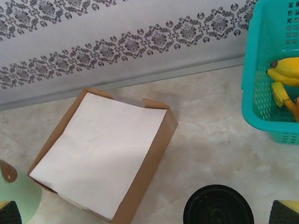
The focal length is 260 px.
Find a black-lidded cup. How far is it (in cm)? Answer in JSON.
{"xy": [217, 220], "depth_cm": 34.6}
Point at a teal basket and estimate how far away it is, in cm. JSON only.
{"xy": [249, 74], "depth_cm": 35.6}
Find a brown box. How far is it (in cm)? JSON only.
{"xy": [99, 154], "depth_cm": 45.6}
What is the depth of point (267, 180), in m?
0.372
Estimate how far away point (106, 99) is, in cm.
52.6
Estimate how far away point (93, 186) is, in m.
0.419
